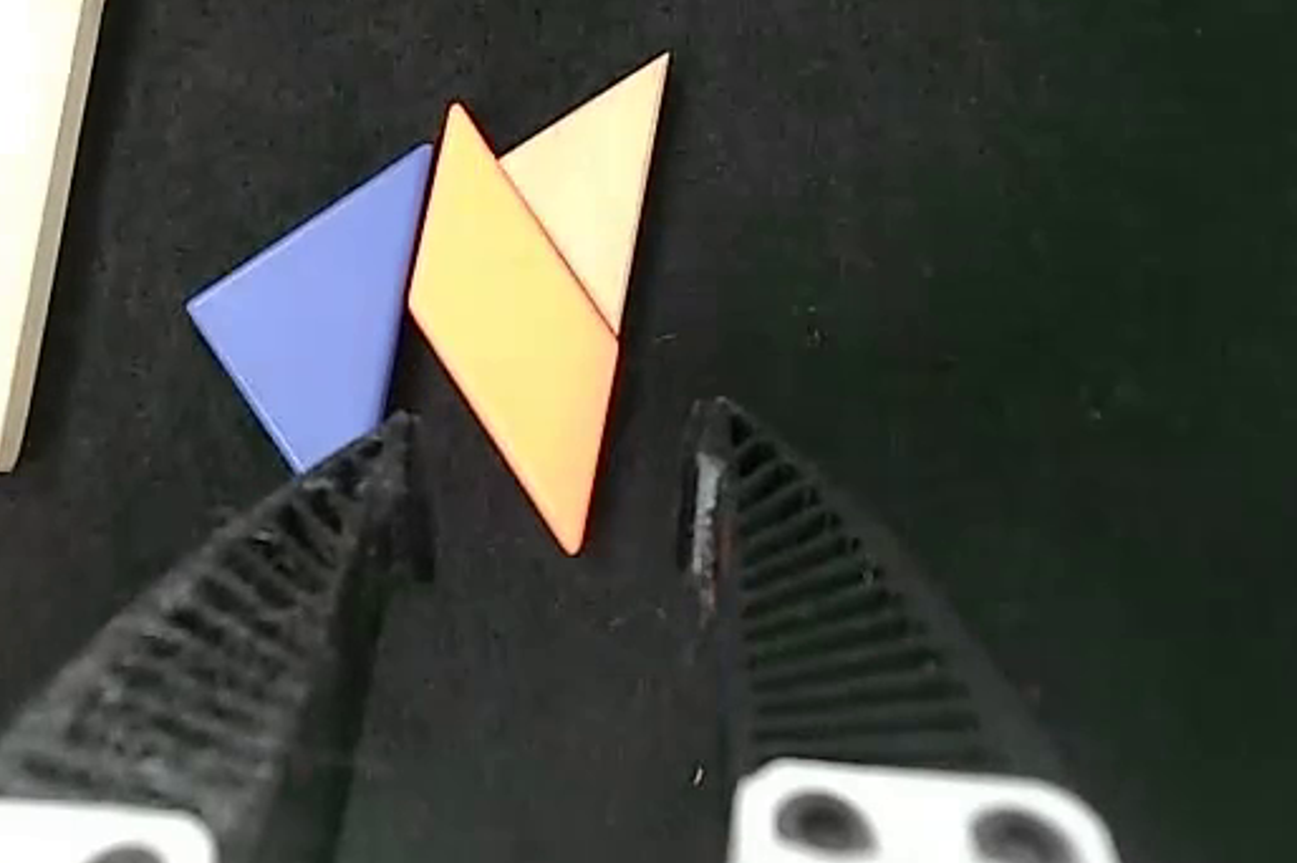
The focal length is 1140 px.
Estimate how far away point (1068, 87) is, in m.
0.202
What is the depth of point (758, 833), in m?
0.075
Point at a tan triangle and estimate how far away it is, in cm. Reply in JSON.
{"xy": [599, 177], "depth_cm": 18.8}
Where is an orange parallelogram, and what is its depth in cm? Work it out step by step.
Position in the image: (516, 316)
Edge pixels: (450, 370), (582, 286)
Size in pixels = √((582 − 450)² + (370 − 286)²) = 156 px
True size ≈ 2.5 cm
Distance = focal length × true size / size in pixels = 1140 × 2.5 / 156 = 18.3 cm
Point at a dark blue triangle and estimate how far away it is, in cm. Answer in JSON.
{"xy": [319, 304], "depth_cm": 18.4}
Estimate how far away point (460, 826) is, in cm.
18.2
